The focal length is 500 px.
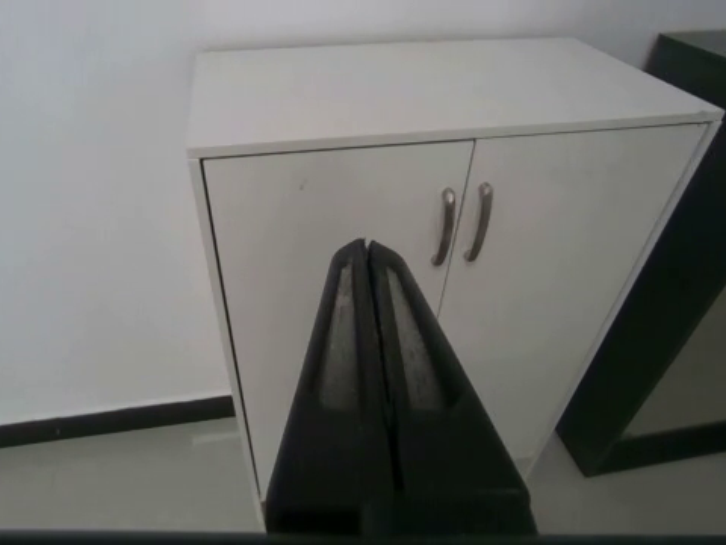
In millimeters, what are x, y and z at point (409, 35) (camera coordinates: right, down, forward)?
(65, -336, 711)

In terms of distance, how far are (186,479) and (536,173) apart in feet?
2.996

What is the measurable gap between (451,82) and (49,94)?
52.4 cm

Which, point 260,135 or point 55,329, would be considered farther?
point 55,329

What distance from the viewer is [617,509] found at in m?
1.084

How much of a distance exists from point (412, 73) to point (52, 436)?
105.1 cm

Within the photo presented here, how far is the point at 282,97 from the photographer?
53.3 centimetres

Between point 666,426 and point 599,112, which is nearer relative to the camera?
point 599,112

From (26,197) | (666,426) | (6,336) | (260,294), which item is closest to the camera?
(260,294)

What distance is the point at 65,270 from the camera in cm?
80.3

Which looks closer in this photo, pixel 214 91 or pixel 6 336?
pixel 214 91

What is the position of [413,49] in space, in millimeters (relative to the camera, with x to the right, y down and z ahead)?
(69, -306, 686)

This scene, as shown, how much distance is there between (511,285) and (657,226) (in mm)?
198

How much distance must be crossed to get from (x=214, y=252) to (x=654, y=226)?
554 mm

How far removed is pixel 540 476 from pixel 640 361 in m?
0.358

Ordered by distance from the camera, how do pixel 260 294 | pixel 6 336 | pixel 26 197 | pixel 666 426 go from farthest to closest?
pixel 666 426 → pixel 6 336 → pixel 26 197 → pixel 260 294

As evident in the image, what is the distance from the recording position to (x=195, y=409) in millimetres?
1092

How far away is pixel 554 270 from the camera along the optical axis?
0.671m

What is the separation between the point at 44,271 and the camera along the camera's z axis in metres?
0.794

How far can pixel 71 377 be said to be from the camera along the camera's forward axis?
96.0 centimetres

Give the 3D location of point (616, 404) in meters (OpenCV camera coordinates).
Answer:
(0.504, 0.265, 1.015)

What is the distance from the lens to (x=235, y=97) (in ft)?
1.731

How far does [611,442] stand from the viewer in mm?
1048
